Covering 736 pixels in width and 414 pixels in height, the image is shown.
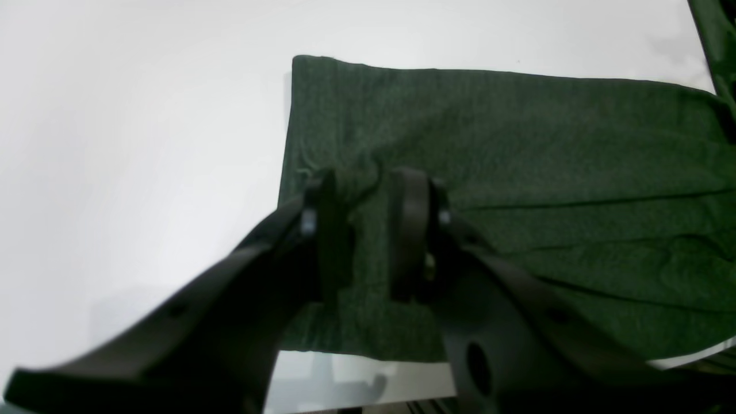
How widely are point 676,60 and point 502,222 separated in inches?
6.89

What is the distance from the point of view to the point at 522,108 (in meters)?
0.18

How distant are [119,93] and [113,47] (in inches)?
0.85

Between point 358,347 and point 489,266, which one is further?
point 358,347

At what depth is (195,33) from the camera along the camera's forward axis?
151mm

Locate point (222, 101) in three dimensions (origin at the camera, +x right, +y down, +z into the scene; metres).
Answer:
(-0.075, -0.054, 0.154)

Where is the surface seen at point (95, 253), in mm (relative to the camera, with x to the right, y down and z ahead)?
(-131, 21, 145)

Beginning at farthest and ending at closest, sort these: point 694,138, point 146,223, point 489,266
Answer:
point 694,138 → point 146,223 → point 489,266

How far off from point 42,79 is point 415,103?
177 mm

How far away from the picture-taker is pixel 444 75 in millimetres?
172

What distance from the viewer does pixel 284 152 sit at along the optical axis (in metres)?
0.16

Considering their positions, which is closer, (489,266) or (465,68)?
(489,266)

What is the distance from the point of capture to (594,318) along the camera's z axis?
190 millimetres

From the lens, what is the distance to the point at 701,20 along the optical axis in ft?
0.69

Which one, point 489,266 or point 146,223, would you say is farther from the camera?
point 146,223

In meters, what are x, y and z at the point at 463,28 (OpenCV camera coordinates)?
(0.050, -0.103, 0.177)

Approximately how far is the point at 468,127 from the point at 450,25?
58mm

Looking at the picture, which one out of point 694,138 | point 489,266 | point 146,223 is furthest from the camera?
point 694,138

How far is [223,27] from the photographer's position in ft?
0.50

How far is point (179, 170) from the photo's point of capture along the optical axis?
151mm

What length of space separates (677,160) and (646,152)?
0.083 feet

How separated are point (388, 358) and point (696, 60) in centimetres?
28.8

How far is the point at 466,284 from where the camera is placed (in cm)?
8.0
